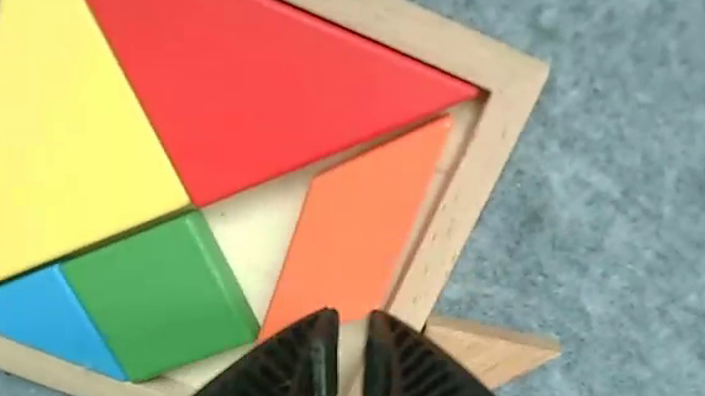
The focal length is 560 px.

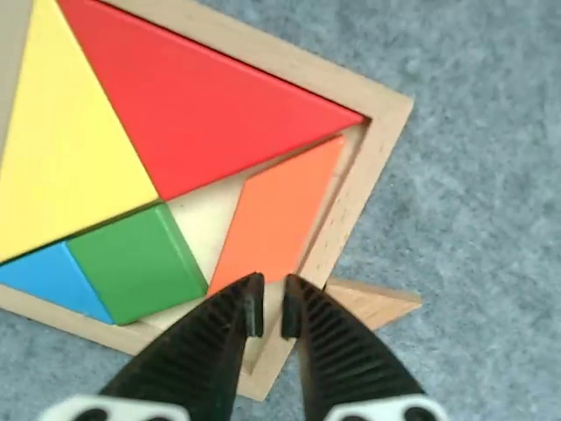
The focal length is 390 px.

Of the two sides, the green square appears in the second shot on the left.
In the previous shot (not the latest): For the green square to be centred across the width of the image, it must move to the right.
